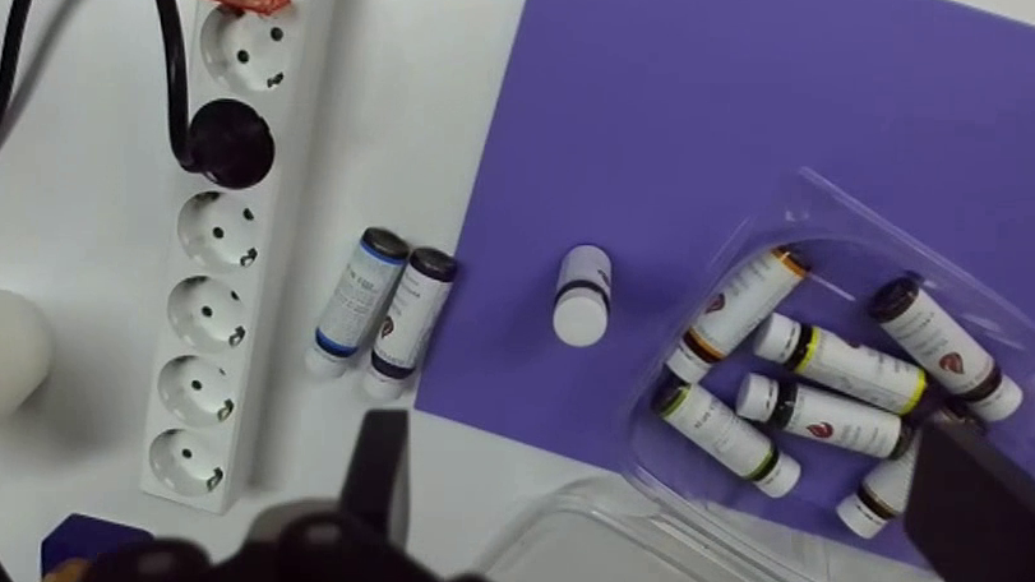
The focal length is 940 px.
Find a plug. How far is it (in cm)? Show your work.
Position in the image: (230, 146)
Opposite edges: (218, 183), (245, 104)
Size in pixels = sqrt((245 - 218)^2 + (183 - 104)^2) = 83 px
Actual size ≈ 3.7 cm
Depth = focal length * actual size / size in pixels = 940 * 3.7 / 83 = 41.9 cm
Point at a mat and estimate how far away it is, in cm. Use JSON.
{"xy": [715, 46], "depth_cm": 41.0}
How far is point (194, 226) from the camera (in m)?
0.447
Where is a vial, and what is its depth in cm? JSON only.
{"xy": [582, 294], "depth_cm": 38.3}
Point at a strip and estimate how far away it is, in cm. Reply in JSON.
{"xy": [216, 273], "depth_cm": 44.1}
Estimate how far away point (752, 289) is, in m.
0.422
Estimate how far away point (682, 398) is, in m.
0.447
